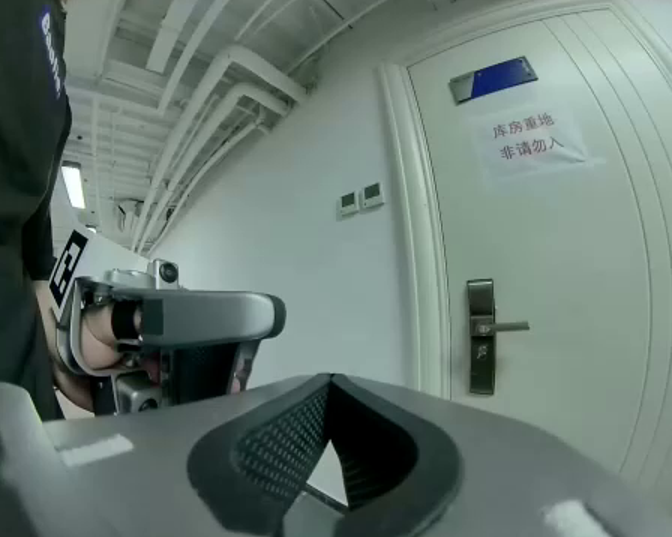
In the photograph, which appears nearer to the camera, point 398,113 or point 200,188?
point 398,113

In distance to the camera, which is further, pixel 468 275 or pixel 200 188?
pixel 200 188

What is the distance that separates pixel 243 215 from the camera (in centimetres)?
149.0

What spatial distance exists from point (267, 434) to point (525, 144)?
0.812m

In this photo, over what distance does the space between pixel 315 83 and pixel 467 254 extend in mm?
1241

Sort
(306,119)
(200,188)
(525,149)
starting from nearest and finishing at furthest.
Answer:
1. (525,149)
2. (306,119)
3. (200,188)

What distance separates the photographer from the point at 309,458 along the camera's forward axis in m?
0.080

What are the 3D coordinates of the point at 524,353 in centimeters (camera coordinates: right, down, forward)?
(50.8, 23.2, 48.7)

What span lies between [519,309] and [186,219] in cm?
325.8

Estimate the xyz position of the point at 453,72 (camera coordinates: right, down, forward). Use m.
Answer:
(0.421, -0.707, 0.605)

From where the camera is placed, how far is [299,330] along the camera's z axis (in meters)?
1.061

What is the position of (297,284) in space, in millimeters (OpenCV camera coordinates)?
(-184, 76, 1076)

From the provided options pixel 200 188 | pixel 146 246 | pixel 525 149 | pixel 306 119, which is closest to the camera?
pixel 525 149

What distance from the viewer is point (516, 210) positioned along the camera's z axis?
51.4cm

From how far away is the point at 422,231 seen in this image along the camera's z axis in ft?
2.249

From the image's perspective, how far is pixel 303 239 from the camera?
106.3cm

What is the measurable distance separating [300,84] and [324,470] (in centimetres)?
212.3

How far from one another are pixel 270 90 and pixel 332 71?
1.272 ft

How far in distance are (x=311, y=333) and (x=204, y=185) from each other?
2123 millimetres

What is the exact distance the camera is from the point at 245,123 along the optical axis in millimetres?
1352

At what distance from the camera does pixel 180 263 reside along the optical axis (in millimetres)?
2663

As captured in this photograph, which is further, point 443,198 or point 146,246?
point 146,246

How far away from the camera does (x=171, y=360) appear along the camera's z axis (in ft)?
0.358
